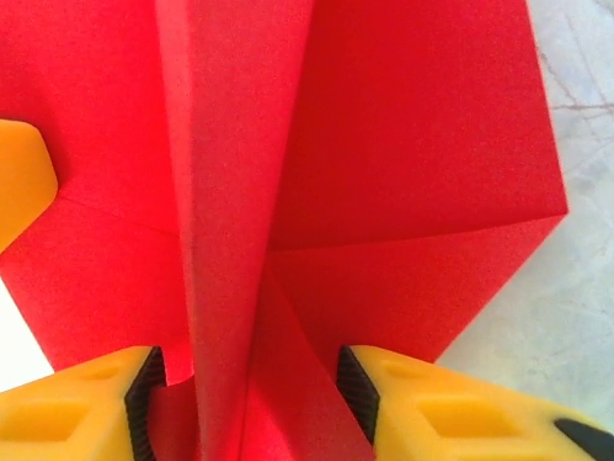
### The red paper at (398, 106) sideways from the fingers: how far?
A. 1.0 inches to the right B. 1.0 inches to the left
A. 1.0 inches to the right

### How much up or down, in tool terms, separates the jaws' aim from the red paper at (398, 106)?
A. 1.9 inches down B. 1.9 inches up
B. 1.9 inches up

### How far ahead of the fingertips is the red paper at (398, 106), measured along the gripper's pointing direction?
0.5 inches

